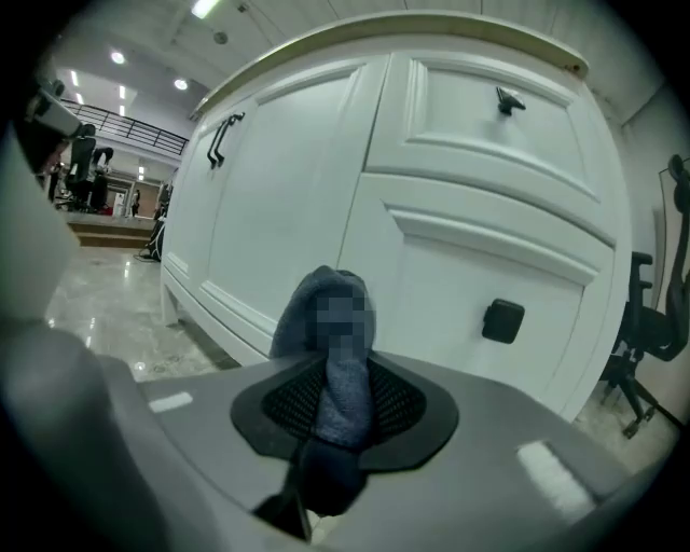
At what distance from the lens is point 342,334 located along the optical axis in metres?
0.094

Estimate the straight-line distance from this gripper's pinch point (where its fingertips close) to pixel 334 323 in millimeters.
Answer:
24

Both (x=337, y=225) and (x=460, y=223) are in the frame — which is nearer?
(x=460, y=223)

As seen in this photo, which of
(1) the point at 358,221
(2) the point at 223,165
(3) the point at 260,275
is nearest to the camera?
(1) the point at 358,221

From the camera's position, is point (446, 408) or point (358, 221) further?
point (358, 221)

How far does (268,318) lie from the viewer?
17.9 centimetres

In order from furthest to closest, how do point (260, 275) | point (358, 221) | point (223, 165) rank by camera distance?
point (223, 165), point (260, 275), point (358, 221)

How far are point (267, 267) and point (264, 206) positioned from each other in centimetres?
7.6

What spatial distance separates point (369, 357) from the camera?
0.305ft

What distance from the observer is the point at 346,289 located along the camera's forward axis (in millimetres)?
101

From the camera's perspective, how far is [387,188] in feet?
0.410

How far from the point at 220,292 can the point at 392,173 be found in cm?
28.1

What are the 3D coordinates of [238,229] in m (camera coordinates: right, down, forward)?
(-0.151, -0.060, 0.195)

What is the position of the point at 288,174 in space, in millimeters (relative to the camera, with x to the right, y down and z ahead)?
(-69, -113, 164)

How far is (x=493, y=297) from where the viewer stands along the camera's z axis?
98 mm

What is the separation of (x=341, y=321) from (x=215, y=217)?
27.8 centimetres

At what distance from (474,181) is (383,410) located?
17.5cm

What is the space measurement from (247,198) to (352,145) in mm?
153

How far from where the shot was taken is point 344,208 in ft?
0.458

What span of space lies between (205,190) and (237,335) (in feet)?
0.916

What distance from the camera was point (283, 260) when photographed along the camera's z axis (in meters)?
0.167

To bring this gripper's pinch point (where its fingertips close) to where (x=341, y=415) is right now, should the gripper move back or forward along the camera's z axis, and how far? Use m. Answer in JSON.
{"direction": "back", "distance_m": 0.027}

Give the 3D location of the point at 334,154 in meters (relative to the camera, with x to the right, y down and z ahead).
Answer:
(-0.014, -0.119, 0.143)

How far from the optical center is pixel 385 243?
0.127m

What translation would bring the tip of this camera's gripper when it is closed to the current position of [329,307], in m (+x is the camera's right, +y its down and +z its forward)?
(-0.005, -0.031, -0.009)

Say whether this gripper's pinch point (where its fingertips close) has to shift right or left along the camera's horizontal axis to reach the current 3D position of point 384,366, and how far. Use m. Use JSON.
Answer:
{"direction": "right", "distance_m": 0.027}
